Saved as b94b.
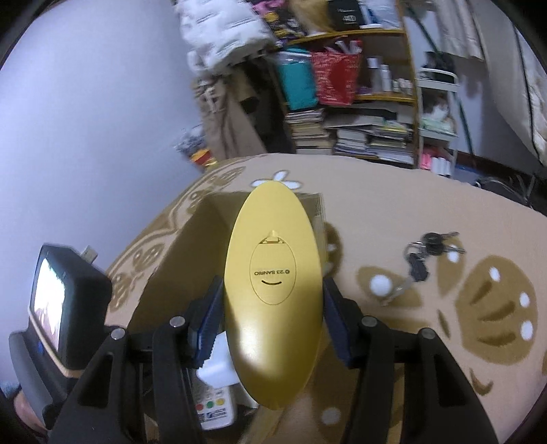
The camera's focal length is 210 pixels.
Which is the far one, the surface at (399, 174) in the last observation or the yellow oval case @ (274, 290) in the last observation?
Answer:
surface at (399, 174) in the last observation
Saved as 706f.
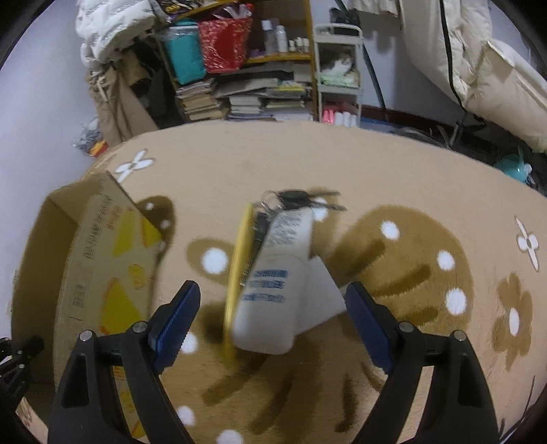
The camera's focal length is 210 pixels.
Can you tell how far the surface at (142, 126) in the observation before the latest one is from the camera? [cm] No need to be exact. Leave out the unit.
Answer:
95
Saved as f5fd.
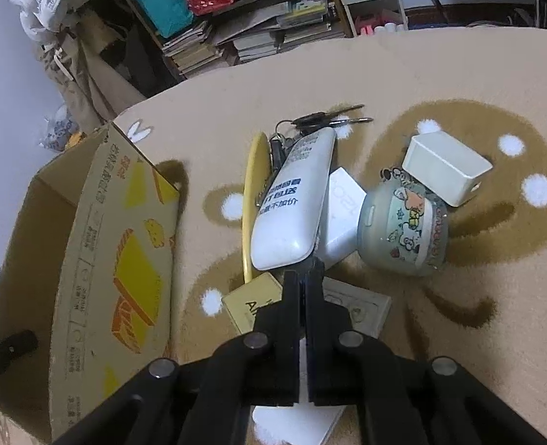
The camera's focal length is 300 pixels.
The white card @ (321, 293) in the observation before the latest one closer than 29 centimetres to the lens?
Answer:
Yes
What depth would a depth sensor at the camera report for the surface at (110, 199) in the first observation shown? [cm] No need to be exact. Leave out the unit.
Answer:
93
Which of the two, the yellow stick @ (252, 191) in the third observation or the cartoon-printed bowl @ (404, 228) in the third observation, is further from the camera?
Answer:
yellow stick
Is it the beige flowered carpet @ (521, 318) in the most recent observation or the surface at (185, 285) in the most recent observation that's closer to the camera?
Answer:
beige flowered carpet @ (521, 318) in the most recent observation
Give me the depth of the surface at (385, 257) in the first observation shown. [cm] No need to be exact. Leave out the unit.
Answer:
24
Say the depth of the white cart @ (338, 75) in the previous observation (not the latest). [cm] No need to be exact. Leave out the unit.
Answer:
68
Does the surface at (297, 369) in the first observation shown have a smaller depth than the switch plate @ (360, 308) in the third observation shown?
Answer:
Yes
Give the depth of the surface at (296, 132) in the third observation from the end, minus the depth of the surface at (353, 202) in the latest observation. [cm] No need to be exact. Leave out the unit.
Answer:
86
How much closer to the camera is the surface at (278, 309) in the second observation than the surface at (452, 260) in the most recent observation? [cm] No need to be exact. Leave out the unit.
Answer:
5
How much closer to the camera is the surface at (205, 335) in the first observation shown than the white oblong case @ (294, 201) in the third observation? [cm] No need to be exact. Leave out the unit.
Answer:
10
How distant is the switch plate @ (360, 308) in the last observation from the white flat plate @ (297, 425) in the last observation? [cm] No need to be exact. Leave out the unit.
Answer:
8
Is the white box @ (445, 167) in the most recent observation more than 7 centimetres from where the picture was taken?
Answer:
Yes
